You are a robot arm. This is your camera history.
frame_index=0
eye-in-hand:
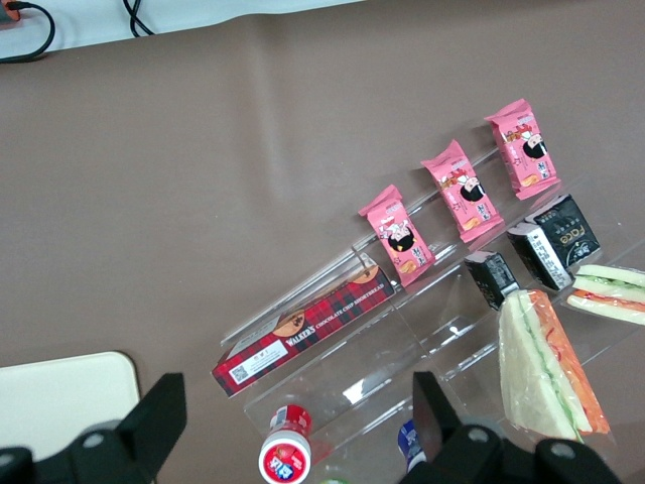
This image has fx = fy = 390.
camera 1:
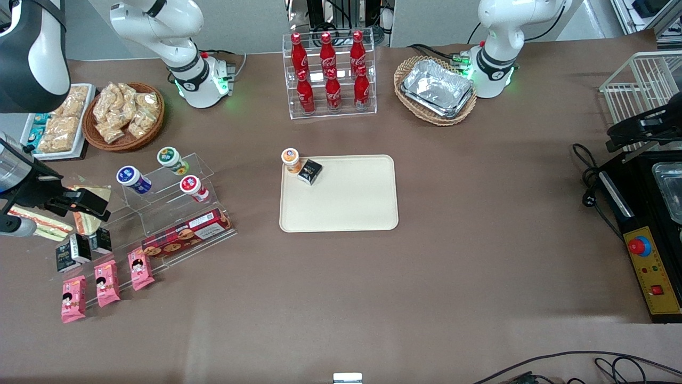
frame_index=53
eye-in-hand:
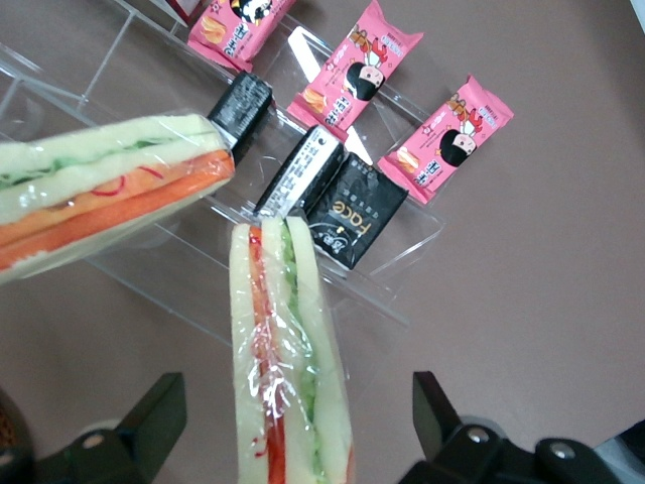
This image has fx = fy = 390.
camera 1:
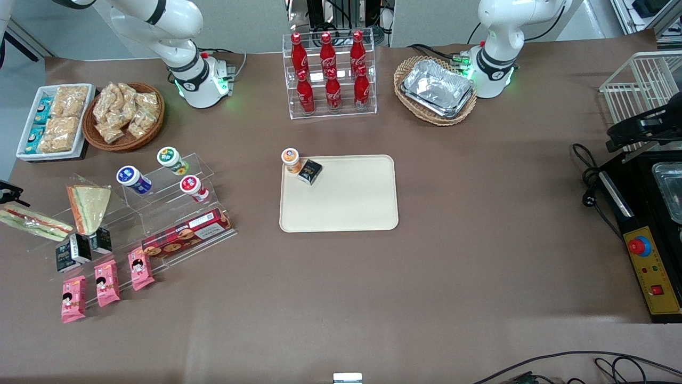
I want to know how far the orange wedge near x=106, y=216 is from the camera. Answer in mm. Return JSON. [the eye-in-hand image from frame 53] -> {"answer_mm": 185}
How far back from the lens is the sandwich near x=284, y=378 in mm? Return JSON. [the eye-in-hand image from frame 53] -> {"answer_mm": 184}
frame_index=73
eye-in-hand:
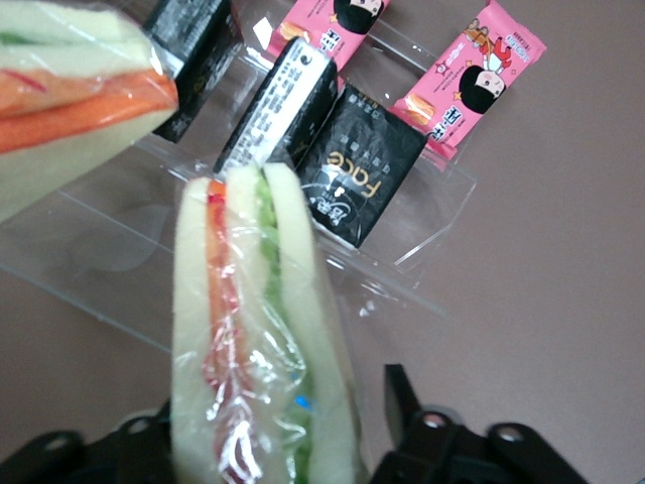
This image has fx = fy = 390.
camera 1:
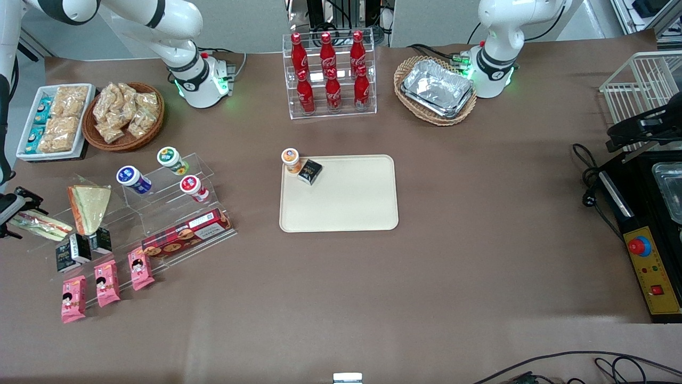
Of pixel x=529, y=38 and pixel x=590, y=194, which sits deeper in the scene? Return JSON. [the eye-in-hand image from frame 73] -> {"answer": "pixel x=590, y=194"}
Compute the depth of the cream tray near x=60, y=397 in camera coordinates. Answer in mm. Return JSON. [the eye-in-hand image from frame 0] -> {"answer_mm": 573}
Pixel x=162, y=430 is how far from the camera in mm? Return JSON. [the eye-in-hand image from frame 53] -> {"answer_mm": 122}
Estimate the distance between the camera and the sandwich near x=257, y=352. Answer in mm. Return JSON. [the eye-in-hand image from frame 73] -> {"answer_mm": 113}
